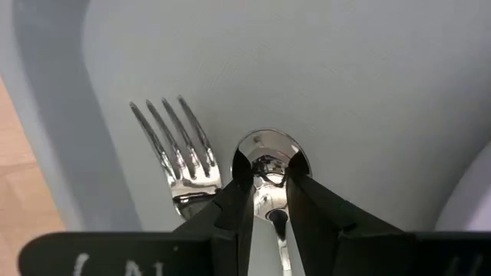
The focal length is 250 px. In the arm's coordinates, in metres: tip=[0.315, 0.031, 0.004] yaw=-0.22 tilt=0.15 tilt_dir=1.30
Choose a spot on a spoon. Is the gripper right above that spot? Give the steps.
Spoon: pixel (268, 170)
Going straight down, the gripper lands at: (268, 178)
Error right in the picture ≈ -0.001 m
Error up in the picture ≈ 0.004 m
Picture right, in the arm's axes = (cos(yaw), sin(yaw)) = (cos(-0.22), sin(-0.22)) = (0.976, -0.218)
Picture up, in the arm's axes = (-sin(yaw), cos(yaw)) = (0.218, 0.976)
Move = error right × picture right + error up × picture up = -0.001 × (0.976, -0.218) + 0.004 × (0.218, 0.976) = (0.000, 0.004) m
New position = tip + move = (0.315, 0.031) + (0.000, 0.004) = (0.315, 0.035) m
Length of the move = √(0.000² + 0.004²) = 0.004 m
Lined up (within 0.02 m)? 0.004 < 0.02, so yes
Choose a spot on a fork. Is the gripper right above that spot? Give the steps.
Fork: pixel (178, 150)
Going straight down, the gripper lands at: (268, 178)
Error right in the picture ≈ -0.043 m
Error up in the picture ≈ 0.013 m
Picture right, in the arm's axes = (cos(yaw), sin(yaw)) = (cos(-0.22), sin(-0.22)) = (0.976, -0.218)
Picture up, in the arm's axes = (-sin(yaw), cos(yaw)) = (0.218, 0.976)
Move = error right × picture right + error up × picture up = -0.043 × (0.976, -0.218) + 0.013 × (0.218, 0.976) = (-0.039, 0.022) m
New position = tip + move = (0.315, 0.031) + (-0.039, 0.022) = (0.276, 0.053) m
Length of the move = √((-0.039)² + 0.022²) = 0.045 m
Lined up (within 0.02 m)? 0.045 ≥ 0.02, so no
